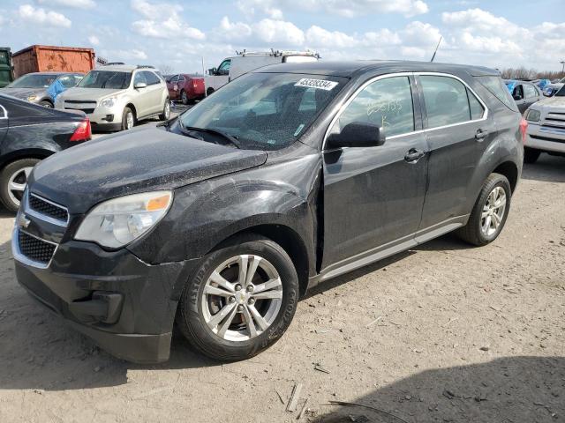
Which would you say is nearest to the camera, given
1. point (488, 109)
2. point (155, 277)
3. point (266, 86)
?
point (155, 277)

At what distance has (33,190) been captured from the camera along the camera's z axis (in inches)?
117

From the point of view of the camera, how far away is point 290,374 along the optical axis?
2.95m

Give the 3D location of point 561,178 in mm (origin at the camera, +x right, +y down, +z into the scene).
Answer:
(4868, -579, 8641)

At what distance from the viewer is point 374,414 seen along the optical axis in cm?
260

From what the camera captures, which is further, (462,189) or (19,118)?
(19,118)

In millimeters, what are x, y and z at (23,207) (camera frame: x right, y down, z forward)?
(-1606, -25, 3064)

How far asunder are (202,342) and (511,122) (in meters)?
3.77

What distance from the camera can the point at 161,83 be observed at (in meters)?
14.8

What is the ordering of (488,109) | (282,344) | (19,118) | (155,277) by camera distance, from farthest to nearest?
(19,118) → (488,109) → (282,344) → (155,277)

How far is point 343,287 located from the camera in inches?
160

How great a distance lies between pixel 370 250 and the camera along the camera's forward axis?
3729 mm

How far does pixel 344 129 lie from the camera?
10.7ft

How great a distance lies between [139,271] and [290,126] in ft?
4.78

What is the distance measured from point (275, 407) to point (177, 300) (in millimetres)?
785

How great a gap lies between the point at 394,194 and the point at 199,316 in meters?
1.75

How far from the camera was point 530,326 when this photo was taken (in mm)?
3520

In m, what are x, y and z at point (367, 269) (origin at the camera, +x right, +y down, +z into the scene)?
(0.76, 0.52, 4.42)

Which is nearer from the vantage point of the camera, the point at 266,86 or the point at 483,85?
the point at 266,86

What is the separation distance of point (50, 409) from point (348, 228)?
2093 mm

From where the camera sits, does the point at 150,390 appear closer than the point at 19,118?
Yes

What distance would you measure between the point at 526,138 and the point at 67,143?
7917mm

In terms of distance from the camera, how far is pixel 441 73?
14.1 feet
